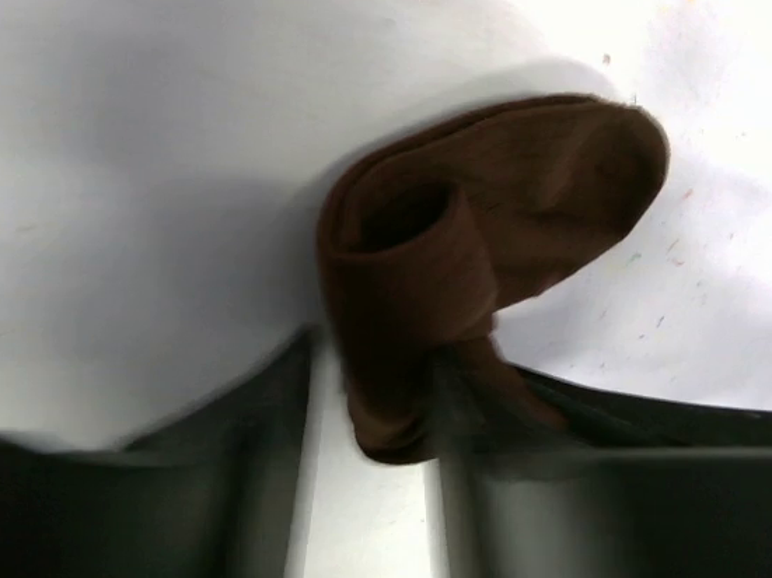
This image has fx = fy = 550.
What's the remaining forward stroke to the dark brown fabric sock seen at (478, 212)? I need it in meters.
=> approx. 0.037 meters
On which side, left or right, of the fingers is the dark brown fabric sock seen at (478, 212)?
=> right
